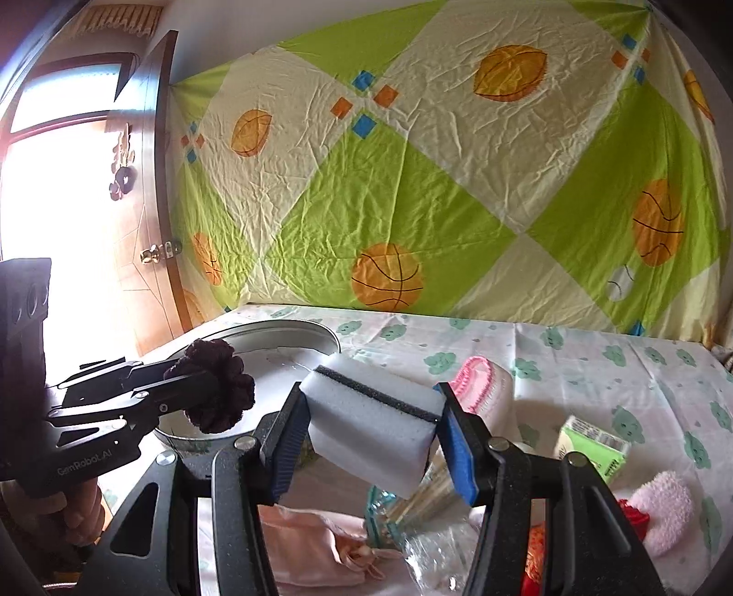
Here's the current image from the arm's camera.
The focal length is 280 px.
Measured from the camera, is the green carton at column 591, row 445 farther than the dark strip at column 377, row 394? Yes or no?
Yes.
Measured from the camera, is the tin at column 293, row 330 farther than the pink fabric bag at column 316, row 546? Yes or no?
Yes.
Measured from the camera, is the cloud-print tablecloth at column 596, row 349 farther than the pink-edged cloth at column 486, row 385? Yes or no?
Yes.
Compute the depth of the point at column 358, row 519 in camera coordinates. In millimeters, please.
The point at column 358, row 519 sits about 153 mm away.
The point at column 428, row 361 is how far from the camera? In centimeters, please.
The depth is 40.1 cm.
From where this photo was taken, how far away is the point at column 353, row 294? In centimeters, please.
Estimated at 58.5 cm.
